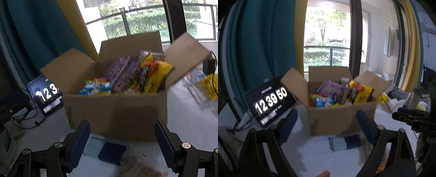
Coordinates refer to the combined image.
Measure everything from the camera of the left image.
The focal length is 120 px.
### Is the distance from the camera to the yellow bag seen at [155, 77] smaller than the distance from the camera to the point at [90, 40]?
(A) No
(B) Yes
(B)

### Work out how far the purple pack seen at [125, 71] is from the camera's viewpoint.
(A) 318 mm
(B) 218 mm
(A)

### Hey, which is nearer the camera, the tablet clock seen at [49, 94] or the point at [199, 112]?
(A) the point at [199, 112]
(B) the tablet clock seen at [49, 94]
(A)

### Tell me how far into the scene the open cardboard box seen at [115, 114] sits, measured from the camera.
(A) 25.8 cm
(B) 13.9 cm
(A)

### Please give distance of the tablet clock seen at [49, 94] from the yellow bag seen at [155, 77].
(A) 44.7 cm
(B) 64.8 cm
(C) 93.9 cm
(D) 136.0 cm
(A)

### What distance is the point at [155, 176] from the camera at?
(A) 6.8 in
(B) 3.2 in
(A)

